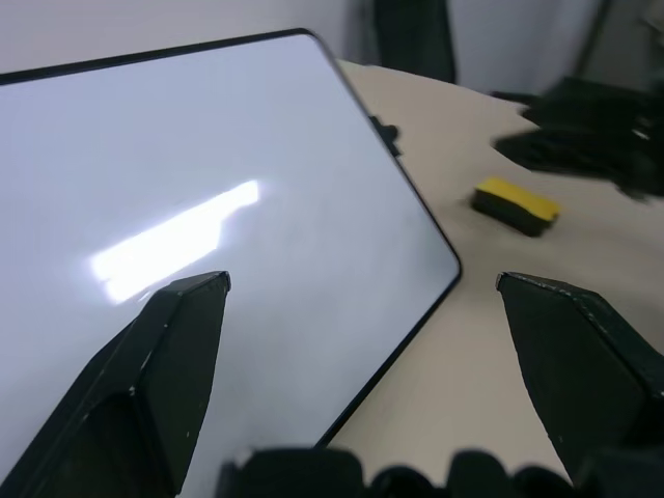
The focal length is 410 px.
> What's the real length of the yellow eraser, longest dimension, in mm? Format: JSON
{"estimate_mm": 68}
